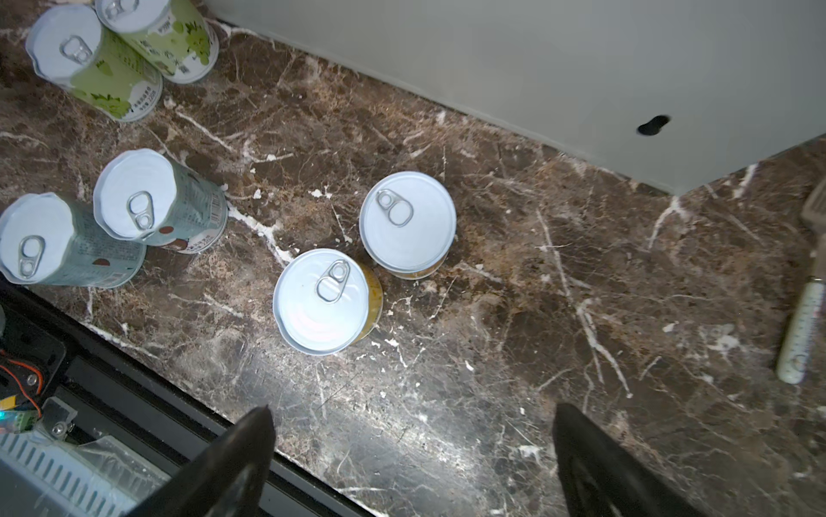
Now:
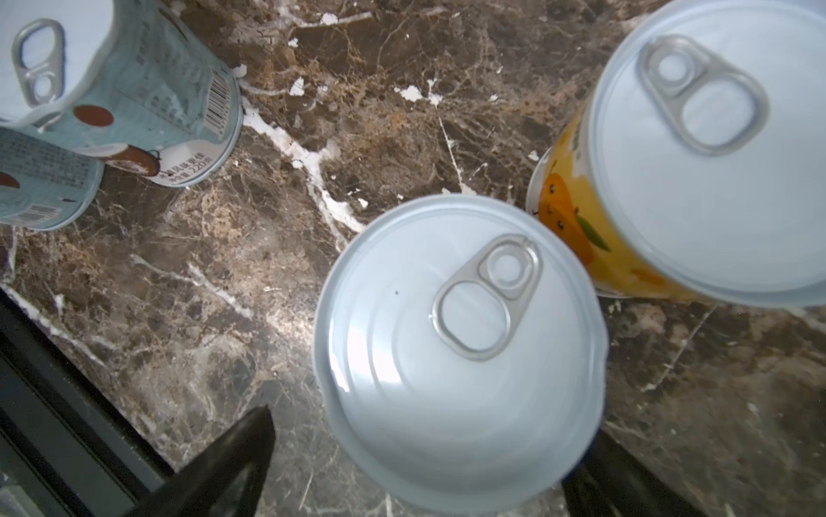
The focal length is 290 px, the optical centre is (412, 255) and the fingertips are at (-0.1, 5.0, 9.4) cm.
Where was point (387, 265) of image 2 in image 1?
[298, 277]
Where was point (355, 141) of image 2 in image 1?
[290, 219]
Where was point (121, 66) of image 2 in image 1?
[178, 207]
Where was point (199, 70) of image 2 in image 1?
[206, 196]
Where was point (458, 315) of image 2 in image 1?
[324, 290]
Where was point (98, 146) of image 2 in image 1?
[163, 241]
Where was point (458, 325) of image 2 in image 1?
[324, 293]
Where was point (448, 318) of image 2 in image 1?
[320, 291]
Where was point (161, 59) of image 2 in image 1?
[191, 198]
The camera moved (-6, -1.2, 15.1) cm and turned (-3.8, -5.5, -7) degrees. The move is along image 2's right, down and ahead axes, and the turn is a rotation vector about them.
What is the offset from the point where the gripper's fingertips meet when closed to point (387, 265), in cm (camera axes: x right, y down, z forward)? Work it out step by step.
In image 1: (298, 277)
Lens distortion: small
With the camera's turn undone = (298, 277) rotated by (3.8, 5.5, 7) degrees = (329, 245)
Shift in x = 329 - 387 = -58 px
Pixels from centre = 329 - 412 = -83 px
Depth = (focal length × move right - pixels from centre × move ahead) / shift = (290 × (-6) - (-83) × 15.1) / (-58) = (-1740 - (-1253.3)) / (-58) = -486.7 / (-58) = 8.4 cm
Right of the camera = (x - centre x) × depth / focal length = (387 - 412) × 8.4 / 290 = -0.7 cm
Down from the camera = (y - centre y) × depth / focal length = (265 - 255) × 8.4 / 290 = 0.3 cm
Offset = (right, down, depth) - fingertips = (-0.7, 0.3, 8.4) - (-0.1, 5.0, 9.4) = (-0.6, -4.7, -1.0) cm
Would the fingertips close on that exact spot? no
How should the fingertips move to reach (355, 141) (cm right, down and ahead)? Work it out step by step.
In image 1: (290, 219)
Lens distortion: small
With the camera's turn undone = (290, 219) rotated by (3.8, 5.5, 7) degrees = (327, 188)
Shift in y = 188 - 141 = 47 px
Pixels from centre = 188 - 255 = -67 px
Depth = (focal length × move down - pixels from centre × move ahead) / shift = (290 × (-1.2) - (-67) × 15.1) / 47 = (-348 - (-1011.7)) / 47 = 663.7 / 47 = 14.1 cm
Right of the camera ≈ -2.8 cm
Down from the camera ≈ -5.2 cm
Offset = (right, down, depth) - fingertips = (-2.8, -5.2, 14.1) - (-0.1, 5.0, 9.4) = (-2.7, -10.2, 4.7) cm
Would the fingertips close on that exact spot? no
